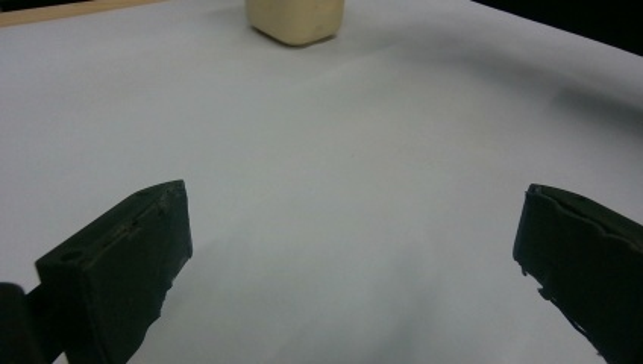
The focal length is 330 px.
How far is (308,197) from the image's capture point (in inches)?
7.60

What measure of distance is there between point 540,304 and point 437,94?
0.641 feet

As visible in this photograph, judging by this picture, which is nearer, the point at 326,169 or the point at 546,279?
the point at 546,279

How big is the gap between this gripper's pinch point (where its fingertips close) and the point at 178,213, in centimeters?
5.5

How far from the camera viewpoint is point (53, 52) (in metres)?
0.274

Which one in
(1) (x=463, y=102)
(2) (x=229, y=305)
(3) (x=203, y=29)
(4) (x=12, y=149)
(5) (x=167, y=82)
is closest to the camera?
(2) (x=229, y=305)

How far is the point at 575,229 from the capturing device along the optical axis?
70 mm

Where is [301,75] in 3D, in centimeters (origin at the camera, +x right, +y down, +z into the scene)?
(-1.9, -9.6, 29.5)

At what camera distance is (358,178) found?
0.687ft

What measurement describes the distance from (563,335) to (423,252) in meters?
0.071

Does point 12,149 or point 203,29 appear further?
point 203,29

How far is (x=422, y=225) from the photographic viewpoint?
18.9 cm

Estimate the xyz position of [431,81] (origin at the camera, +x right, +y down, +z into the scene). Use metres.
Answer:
(0.106, -0.098, 0.316)

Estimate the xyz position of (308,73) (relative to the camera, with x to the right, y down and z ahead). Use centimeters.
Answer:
(-1.2, -9.9, 29.8)

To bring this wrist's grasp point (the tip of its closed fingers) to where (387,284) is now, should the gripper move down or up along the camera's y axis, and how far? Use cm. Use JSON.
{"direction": "down", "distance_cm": 4.2}

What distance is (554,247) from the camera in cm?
7.5

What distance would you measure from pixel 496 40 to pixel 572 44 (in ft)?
0.379

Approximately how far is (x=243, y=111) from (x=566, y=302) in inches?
8.72

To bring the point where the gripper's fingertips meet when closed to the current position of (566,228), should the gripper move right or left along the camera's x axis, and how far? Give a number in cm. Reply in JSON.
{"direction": "right", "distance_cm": 4.4}

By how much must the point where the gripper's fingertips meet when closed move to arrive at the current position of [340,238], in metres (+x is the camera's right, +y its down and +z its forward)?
(0.000, 0.023, 0.062)

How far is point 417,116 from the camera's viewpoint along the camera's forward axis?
26.9 centimetres

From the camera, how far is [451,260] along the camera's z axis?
17.4cm

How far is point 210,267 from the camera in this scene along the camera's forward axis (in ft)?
0.509

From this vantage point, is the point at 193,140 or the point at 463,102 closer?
the point at 193,140

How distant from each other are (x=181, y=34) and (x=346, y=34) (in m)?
0.175

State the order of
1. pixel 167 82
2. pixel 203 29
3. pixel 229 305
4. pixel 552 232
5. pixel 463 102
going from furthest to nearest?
pixel 203 29, pixel 463 102, pixel 167 82, pixel 229 305, pixel 552 232

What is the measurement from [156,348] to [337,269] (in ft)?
0.273
